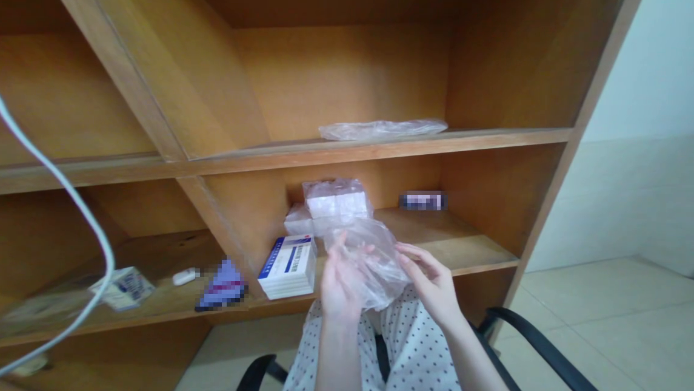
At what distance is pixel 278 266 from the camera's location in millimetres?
379

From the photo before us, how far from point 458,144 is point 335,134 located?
0.660 ft

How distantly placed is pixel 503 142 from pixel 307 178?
0.51 meters

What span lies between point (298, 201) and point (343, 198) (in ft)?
0.67

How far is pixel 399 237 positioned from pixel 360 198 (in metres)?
0.18

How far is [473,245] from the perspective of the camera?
448mm

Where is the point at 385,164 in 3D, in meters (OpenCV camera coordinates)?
(0.126, -0.131, 0.628)

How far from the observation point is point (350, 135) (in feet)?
1.13

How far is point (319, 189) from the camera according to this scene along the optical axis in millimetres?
533

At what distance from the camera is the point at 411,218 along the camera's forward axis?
2.073 ft

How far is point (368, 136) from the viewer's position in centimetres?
35.1

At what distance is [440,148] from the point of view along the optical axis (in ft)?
0.83

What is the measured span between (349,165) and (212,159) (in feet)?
1.41

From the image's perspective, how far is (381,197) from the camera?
0.69 metres

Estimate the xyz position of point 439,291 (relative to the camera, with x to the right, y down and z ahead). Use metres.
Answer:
(0.117, 0.160, 0.246)

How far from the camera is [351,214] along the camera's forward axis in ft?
1.77

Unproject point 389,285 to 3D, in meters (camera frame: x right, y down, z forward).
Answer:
(0.063, 0.176, 0.294)

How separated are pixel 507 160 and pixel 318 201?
0.43 meters
